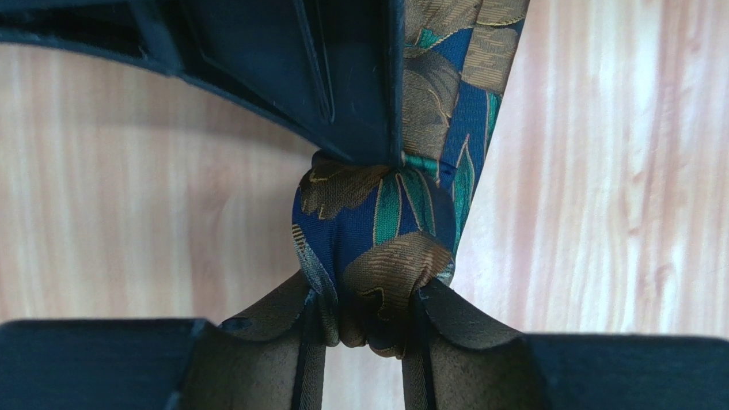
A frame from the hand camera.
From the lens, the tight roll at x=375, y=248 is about 0.097 metres away.
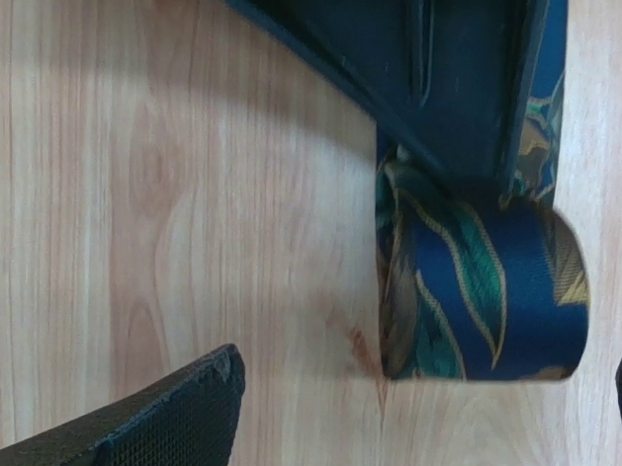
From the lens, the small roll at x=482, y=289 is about 0.133 metres away.
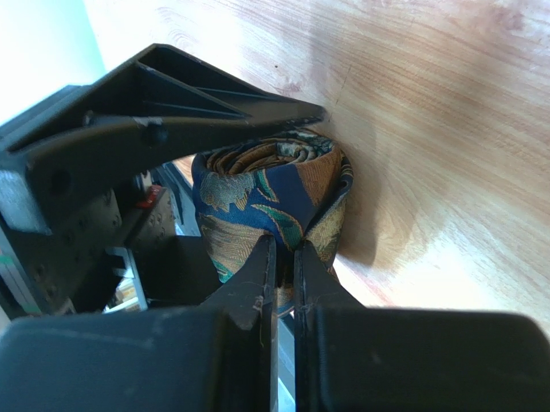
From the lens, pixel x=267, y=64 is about 0.198 metres away.
